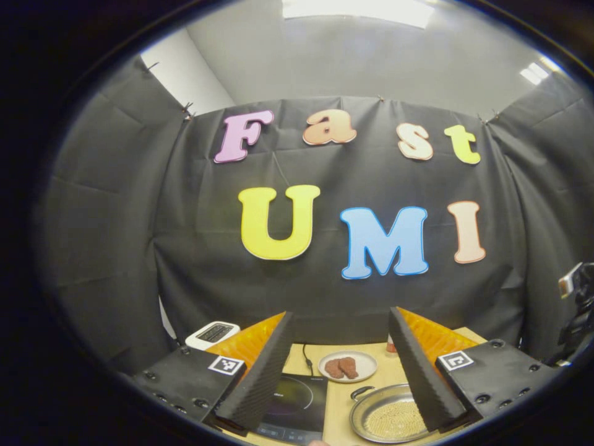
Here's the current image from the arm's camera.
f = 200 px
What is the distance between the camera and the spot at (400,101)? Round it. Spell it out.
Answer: eighty-two centimetres
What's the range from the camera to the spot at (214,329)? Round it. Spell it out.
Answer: sixty centimetres
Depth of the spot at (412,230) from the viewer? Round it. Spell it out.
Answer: sixty-nine centimetres
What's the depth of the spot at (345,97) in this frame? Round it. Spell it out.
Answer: eighty-nine centimetres
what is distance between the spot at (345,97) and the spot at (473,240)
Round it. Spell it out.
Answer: one hundred nine centimetres
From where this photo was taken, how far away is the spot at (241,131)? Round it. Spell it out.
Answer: ninety-three centimetres
